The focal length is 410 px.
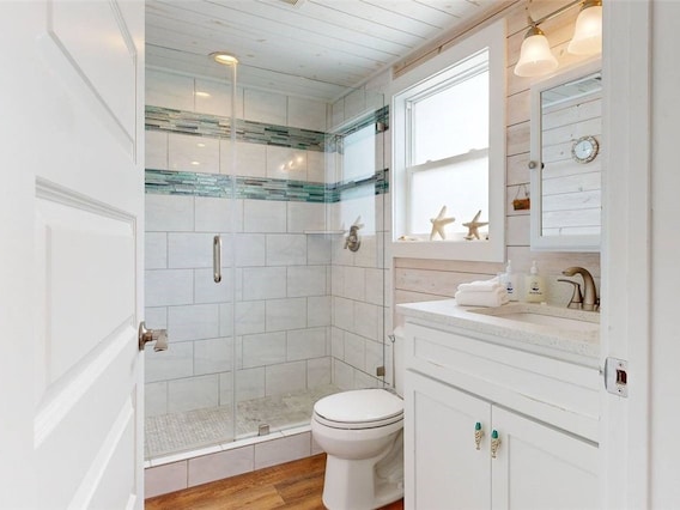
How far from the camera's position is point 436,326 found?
1.46 metres

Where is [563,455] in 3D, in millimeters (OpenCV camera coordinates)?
(582, 522, 1062)

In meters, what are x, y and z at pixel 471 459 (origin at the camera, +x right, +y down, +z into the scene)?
(0.42, 0.66, 1.32)

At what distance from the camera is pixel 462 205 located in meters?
2.12

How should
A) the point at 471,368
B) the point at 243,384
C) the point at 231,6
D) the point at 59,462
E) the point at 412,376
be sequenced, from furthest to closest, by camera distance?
the point at 243,384 → the point at 231,6 → the point at 412,376 → the point at 471,368 → the point at 59,462

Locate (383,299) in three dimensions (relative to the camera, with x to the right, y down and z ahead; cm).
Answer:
(27, 28, 256)

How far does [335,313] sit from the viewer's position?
10.2ft

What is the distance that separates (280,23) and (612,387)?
2065 millimetres

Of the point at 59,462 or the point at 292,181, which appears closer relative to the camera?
the point at 59,462

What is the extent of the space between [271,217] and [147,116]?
3.29 feet

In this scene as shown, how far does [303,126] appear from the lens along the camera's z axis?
3.09 metres

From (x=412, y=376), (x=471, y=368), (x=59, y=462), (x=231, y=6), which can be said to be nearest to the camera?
(x=59, y=462)

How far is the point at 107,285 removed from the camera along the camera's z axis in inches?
27.0

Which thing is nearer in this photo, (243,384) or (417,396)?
(417,396)

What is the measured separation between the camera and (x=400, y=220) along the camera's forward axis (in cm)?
245

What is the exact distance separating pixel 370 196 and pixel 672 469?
2.21m

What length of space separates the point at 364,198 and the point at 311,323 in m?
1.04

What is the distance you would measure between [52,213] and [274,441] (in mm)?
2151

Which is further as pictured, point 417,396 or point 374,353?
point 374,353

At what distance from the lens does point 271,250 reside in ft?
9.86

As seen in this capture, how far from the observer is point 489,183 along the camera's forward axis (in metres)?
1.86

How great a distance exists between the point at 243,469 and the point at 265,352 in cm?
90

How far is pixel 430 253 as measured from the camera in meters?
2.15
